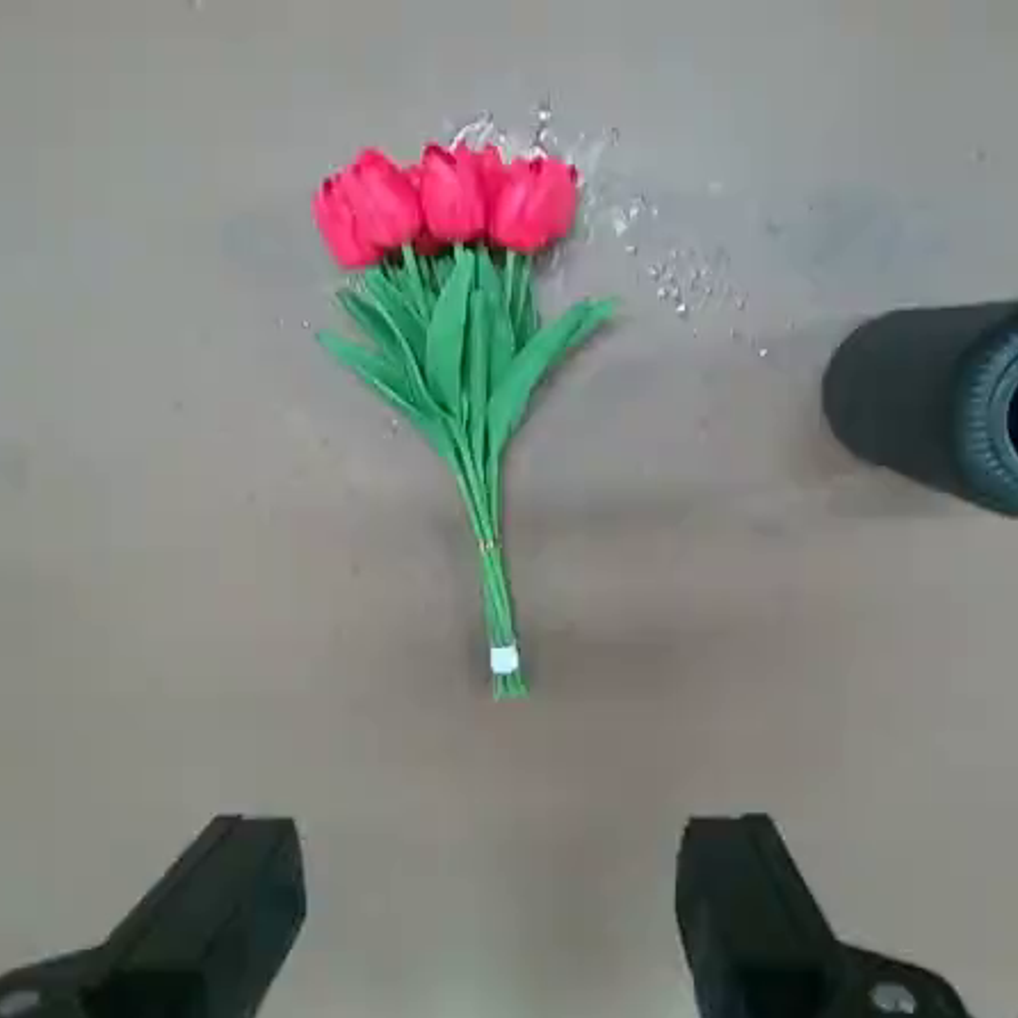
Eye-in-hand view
| the red tulip at (x=535, y=199) grasp width | 5 centimetres. |
| the red tulip at (x=535, y=199) depth | 48 centimetres. |
